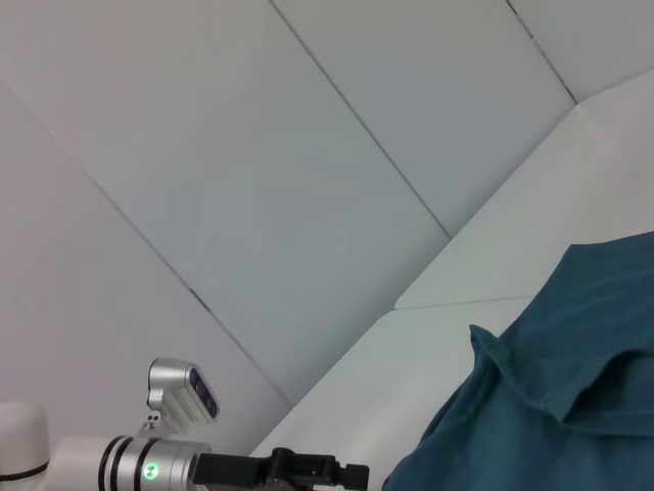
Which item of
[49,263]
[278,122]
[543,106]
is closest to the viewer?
[49,263]

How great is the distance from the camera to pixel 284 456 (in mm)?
474

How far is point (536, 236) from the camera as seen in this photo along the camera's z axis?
80.6 centimetres

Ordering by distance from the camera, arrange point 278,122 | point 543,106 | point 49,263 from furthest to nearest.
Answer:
point 543,106 > point 278,122 > point 49,263

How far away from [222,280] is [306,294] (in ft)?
0.44

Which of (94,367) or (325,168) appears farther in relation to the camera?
(325,168)

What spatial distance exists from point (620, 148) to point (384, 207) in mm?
368

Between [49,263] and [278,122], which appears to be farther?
[278,122]

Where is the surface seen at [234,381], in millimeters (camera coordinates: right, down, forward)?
(-147, 198, 926)

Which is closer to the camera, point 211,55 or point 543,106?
point 211,55

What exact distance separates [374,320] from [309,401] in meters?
0.20

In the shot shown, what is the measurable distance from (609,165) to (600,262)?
26.5cm

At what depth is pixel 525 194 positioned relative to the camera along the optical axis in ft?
3.21

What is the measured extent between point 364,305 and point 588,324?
497 millimetres

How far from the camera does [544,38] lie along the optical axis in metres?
1.19

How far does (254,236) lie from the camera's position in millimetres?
965

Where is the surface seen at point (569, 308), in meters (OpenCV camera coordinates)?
(0.227, 0.058, 0.597)

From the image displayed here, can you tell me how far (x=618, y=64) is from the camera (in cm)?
111.2

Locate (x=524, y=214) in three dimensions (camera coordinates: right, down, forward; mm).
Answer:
(280, -49, 909)

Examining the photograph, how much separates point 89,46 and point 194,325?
0.43 metres

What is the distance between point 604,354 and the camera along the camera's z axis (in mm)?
492

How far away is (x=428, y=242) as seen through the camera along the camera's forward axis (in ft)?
3.53

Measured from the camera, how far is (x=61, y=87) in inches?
34.85
